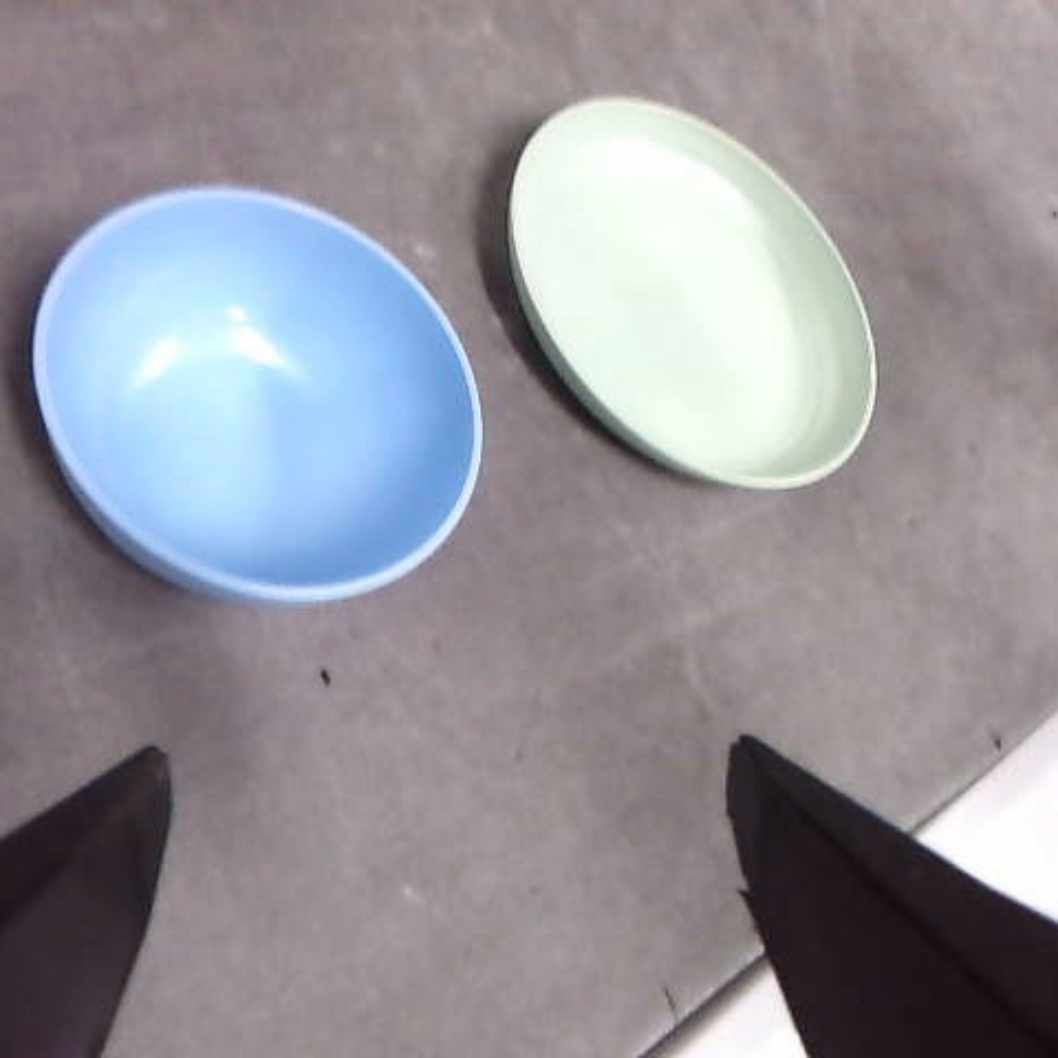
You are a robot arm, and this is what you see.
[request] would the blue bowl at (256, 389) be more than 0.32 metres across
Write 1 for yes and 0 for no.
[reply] 0
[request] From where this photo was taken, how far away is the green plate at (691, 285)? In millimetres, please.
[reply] The camera is separated from the green plate at (691, 285) by 486 millimetres.
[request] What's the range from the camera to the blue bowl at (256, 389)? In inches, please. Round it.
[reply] The estimated depth of the blue bowl at (256, 389) from the camera is 14 inches.
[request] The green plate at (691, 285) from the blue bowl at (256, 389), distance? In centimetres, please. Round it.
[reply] The actual distance between the green plate at (691, 285) and the blue bowl at (256, 389) is close to 24 centimetres.
